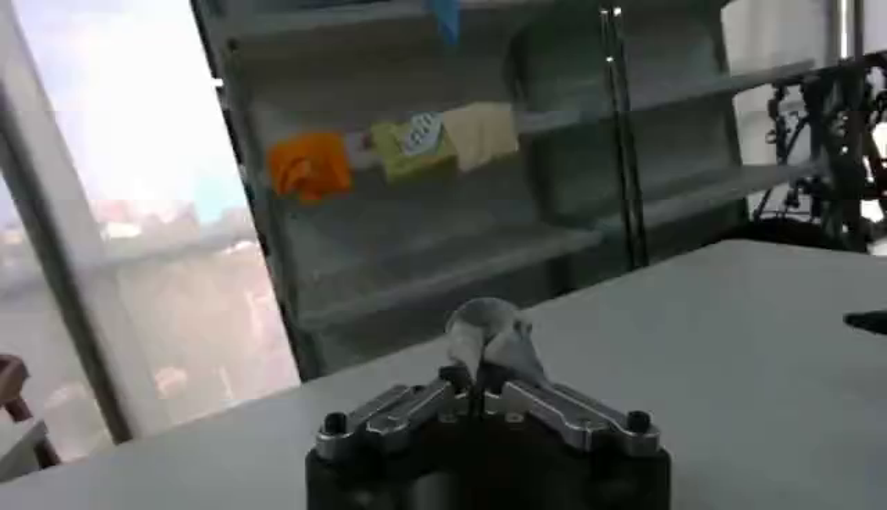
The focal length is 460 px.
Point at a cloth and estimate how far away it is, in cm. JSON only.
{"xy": [309, 158], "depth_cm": 107.8}
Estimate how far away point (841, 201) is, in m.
1.91
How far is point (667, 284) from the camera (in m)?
0.70
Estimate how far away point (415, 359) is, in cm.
62.6
